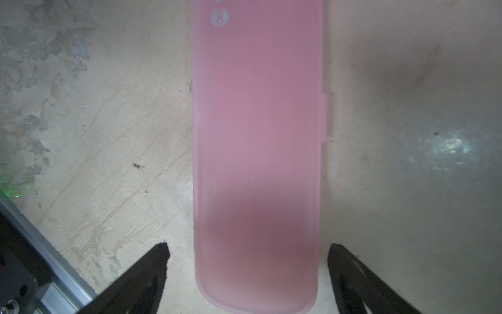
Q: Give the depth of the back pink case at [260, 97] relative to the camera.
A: It's about 0.116 m away.
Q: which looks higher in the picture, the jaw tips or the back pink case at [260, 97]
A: In the picture, the back pink case at [260, 97] appears higher than the jaw tips.
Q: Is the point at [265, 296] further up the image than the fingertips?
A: No.
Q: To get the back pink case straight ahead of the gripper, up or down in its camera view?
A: The gripper should go up.
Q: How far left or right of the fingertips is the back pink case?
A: It comes to 0.007 m right.
